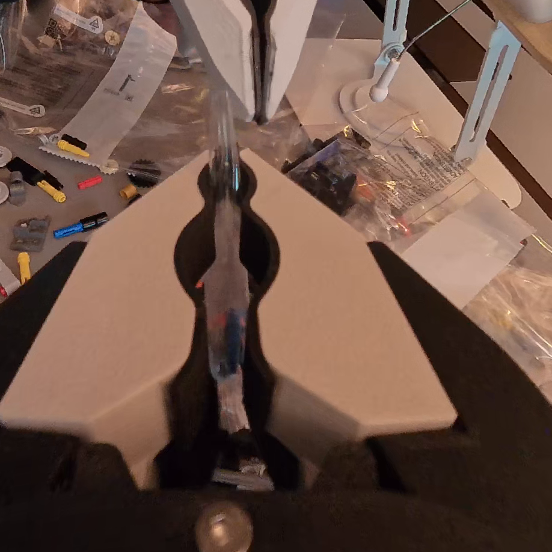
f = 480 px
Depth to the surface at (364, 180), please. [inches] around 13.1 in
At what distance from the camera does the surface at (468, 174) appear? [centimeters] around 35.3 cm
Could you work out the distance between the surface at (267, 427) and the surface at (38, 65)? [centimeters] around 35.3 cm
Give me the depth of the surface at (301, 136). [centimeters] around 36.4 cm
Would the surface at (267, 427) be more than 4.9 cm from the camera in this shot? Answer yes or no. yes
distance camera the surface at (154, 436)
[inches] around 2.9 in
